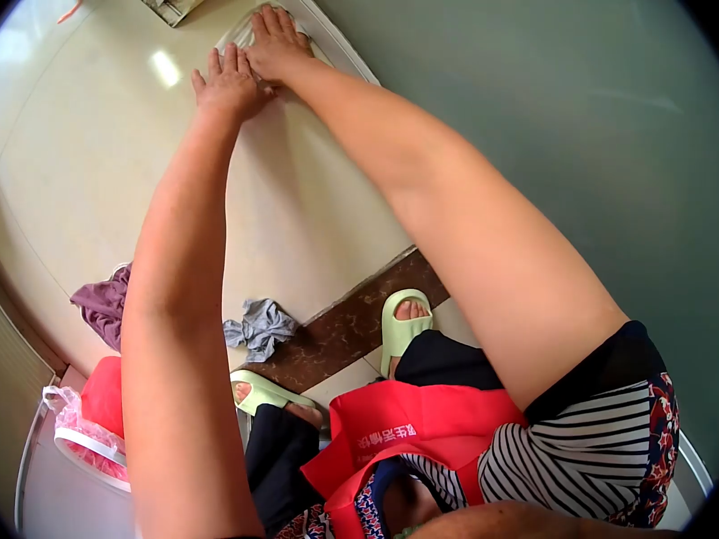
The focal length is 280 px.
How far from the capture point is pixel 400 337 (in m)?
0.542

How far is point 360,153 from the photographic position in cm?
21.5

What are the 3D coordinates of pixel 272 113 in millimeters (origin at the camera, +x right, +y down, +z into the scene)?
(-132, -240, 361)

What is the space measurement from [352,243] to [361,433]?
0.357 meters

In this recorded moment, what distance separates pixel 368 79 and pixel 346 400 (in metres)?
0.516

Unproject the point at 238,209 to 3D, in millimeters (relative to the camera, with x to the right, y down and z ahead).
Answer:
(-198, -98, 416)

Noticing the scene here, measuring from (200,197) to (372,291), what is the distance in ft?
1.315

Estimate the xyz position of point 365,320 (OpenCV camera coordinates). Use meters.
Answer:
(0.013, 0.107, 0.571)

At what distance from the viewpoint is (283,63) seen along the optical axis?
10.31 inches

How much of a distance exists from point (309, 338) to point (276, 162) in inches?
13.89

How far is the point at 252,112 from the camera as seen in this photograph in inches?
10.89

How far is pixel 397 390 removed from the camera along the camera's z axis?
0.422 metres

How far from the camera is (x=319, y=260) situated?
490mm

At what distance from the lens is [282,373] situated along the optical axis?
1.913 ft

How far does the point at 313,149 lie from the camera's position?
39.7 cm

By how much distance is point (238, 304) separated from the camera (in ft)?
1.605

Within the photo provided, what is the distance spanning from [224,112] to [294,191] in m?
0.206
